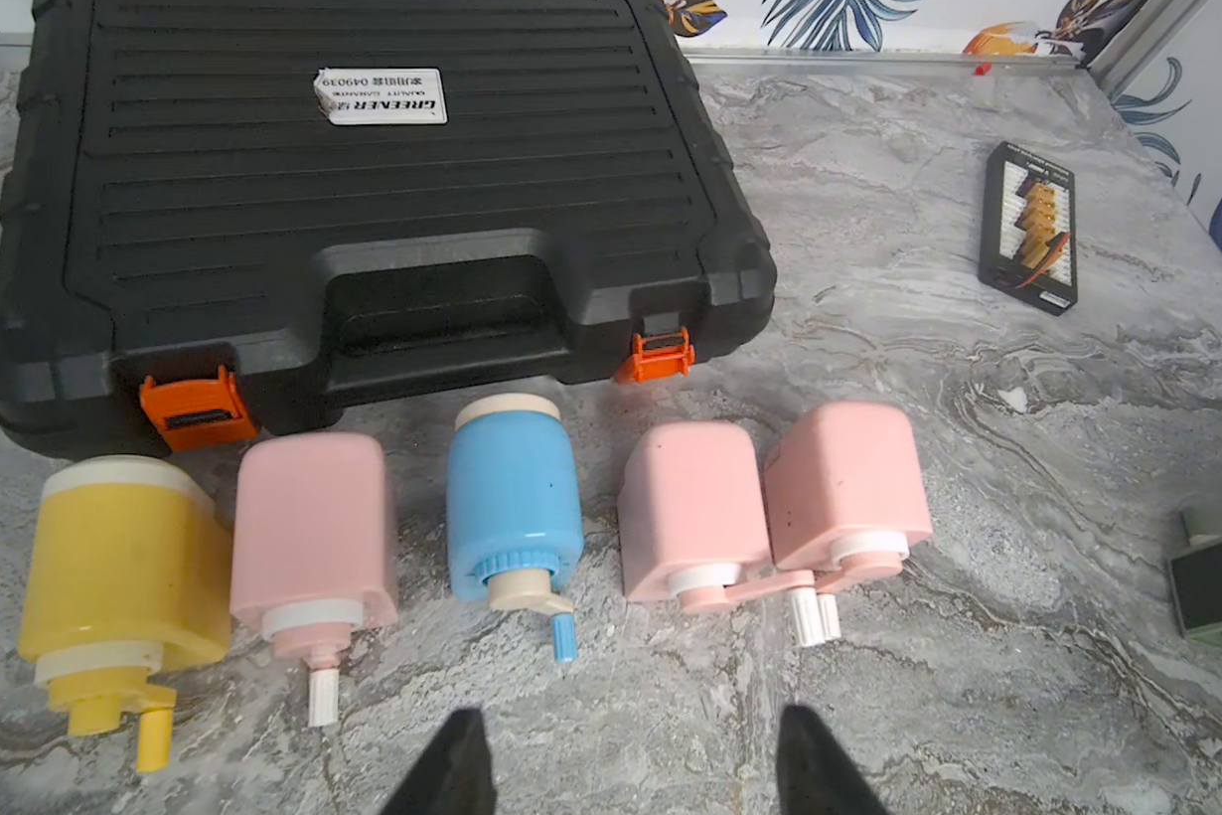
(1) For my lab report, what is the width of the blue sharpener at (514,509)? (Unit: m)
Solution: 0.055 metres
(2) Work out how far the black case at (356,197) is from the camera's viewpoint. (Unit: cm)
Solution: 32.7 centimetres
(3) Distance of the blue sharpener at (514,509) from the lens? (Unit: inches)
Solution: 10.5 inches
